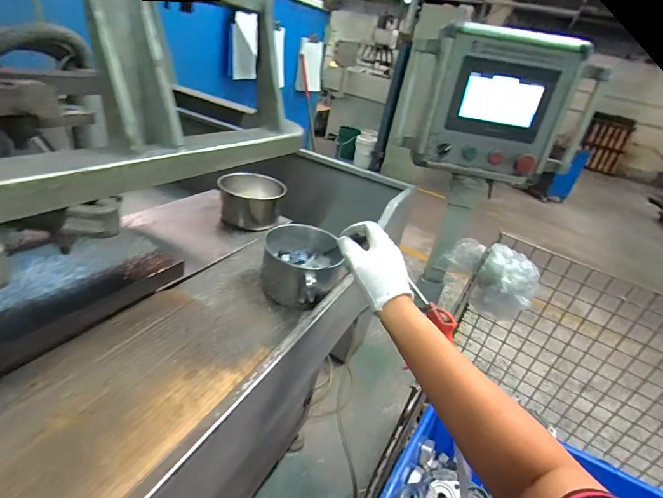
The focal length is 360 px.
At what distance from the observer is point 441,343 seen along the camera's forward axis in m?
0.394

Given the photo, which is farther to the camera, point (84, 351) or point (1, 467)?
point (84, 351)

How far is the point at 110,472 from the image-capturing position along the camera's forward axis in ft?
1.017

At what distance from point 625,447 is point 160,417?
5.040ft

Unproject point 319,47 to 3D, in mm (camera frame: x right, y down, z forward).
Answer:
(-72, -1237, 2205)

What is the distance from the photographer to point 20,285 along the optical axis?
435 millimetres

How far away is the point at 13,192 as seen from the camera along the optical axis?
0.260 meters

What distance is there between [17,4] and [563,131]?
1198mm

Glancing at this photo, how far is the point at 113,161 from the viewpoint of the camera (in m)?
0.328

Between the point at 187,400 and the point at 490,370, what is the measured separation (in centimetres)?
118.0

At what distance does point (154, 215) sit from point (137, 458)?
579mm

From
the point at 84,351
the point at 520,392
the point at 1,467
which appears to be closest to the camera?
the point at 1,467

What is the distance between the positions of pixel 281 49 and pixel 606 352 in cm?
200.8

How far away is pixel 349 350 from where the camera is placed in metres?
1.534

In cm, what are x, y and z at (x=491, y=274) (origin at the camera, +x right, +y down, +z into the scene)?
(38.3, 6.0, 85.5)

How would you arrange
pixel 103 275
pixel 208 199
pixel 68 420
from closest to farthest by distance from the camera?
pixel 68 420 < pixel 103 275 < pixel 208 199

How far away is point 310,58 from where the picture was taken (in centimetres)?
220.2

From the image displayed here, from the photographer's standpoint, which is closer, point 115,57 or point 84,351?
point 115,57

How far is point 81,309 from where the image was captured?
43.7 cm

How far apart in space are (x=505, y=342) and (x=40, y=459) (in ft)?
4.067

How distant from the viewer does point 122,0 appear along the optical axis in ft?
1.090

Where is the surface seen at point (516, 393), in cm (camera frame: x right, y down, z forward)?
(65.9, 51.4, 127.6)

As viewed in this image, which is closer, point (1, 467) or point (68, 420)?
point (1, 467)
